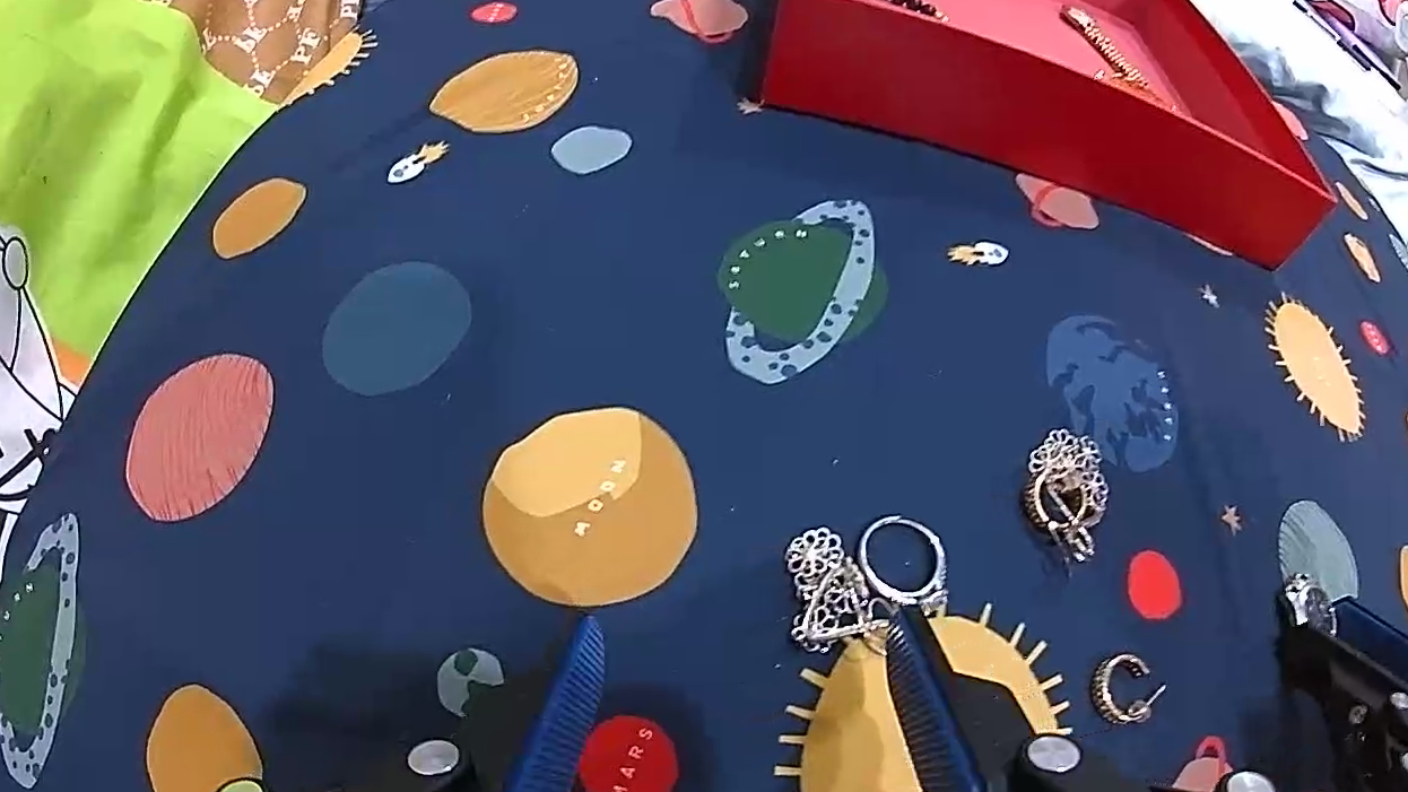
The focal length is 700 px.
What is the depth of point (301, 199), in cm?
17.8
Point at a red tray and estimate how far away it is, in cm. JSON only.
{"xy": [1024, 123], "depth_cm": 21.0}
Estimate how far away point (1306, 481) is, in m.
0.187
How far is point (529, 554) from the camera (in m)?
0.140
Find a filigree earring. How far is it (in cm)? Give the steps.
Pixel: (832, 594)
Endpoints: (800, 534), (843, 641)
Span in the image = √((843 - 800)² + (641 - 534)²) = 115 px
Actual span ≈ 2.5 cm
Depth = focal length · actual span / span in the image = 700 · 2.5 / 115 = 15.2 cm
